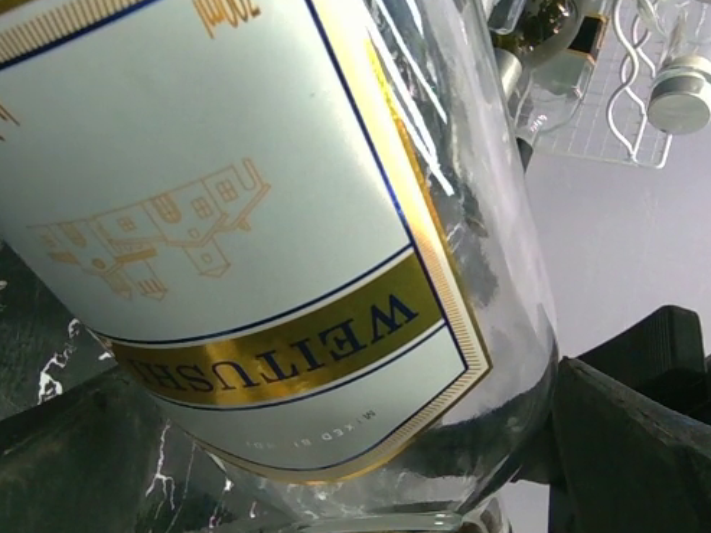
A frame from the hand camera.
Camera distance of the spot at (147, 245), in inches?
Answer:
~3.0 in
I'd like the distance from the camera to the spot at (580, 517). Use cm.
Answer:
~12.6 cm
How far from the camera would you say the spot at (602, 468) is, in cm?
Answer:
~11.5 cm
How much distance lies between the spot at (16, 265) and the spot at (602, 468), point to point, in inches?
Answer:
~5.9 in
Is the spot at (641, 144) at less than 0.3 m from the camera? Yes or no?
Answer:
no
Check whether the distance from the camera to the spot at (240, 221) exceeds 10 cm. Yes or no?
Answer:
no
